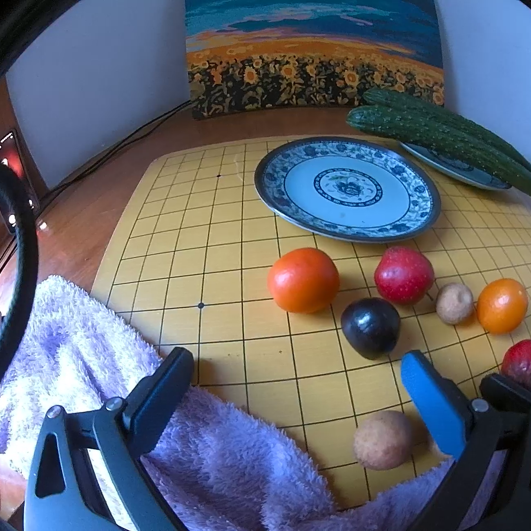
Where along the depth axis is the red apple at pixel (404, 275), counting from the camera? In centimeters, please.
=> around 11.2 cm
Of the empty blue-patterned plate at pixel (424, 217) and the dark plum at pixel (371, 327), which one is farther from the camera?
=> the empty blue-patterned plate
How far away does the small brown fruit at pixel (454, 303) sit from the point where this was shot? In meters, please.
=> around 0.111 m
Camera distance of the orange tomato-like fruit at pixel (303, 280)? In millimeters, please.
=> around 109 mm
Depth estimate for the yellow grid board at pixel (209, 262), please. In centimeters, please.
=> around 14.9 cm
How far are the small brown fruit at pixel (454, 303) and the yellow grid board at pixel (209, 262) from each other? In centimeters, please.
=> around 14.3 cm
